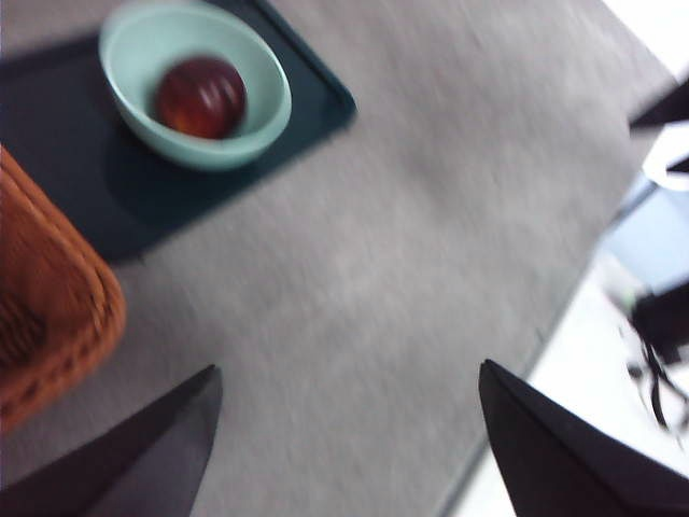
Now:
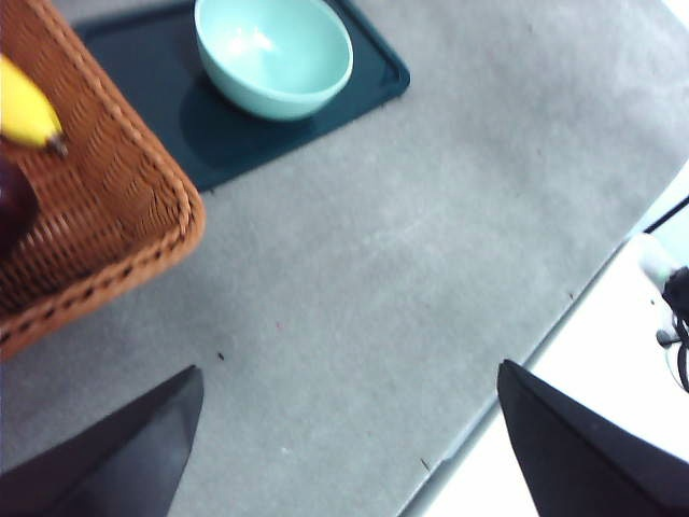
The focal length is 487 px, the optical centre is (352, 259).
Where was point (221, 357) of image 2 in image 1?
hidden
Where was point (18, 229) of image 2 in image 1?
out of view
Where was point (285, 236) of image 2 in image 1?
[228, 305]
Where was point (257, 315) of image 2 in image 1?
hidden
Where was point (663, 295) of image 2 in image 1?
[631, 322]
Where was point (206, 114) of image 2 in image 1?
[126, 169]
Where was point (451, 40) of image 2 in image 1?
[398, 60]
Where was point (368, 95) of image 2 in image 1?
[313, 130]
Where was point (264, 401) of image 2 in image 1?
[213, 510]
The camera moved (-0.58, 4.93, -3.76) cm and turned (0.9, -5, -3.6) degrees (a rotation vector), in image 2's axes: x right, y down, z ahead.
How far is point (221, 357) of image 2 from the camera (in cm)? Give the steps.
Same point in image 1: hidden, so can't triangulate
Depth: about 31.9 cm
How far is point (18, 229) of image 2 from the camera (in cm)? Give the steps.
Same point in image 1: out of view, so can't triangulate
Depth: about 26.1 cm
